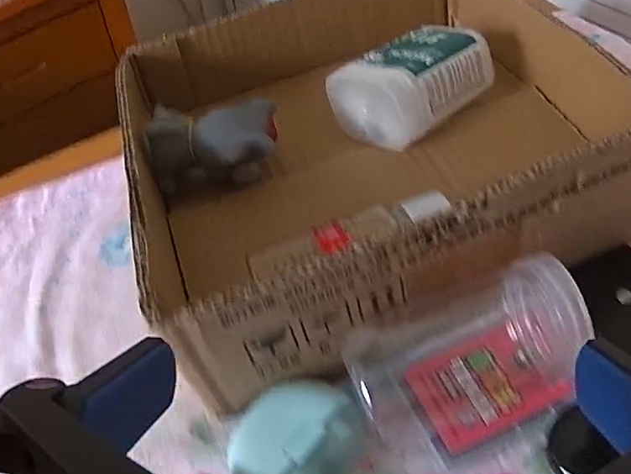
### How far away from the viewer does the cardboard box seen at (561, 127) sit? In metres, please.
Around 0.365 m

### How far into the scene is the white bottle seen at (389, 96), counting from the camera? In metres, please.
Around 0.337 m

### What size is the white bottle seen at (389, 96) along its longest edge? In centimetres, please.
Around 10.0 cm

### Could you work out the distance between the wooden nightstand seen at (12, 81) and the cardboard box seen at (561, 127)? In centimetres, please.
Around 99.6 cm

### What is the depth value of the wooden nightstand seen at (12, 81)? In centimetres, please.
Around 97.7 cm

